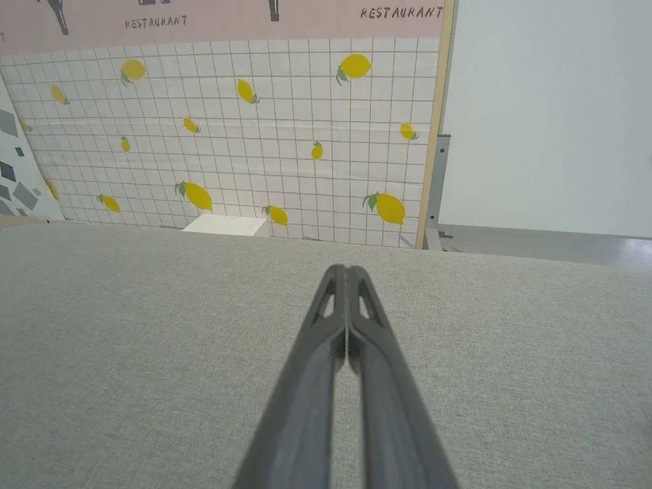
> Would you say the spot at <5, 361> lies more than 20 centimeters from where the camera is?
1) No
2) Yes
2
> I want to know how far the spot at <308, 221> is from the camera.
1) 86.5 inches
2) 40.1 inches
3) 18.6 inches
2
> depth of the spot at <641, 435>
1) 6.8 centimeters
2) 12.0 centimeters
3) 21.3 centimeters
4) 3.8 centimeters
3
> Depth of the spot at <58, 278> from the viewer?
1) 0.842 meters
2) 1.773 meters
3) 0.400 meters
3
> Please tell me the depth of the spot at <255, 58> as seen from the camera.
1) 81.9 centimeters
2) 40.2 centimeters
1
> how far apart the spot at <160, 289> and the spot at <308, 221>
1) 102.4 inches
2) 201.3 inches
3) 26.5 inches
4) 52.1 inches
3
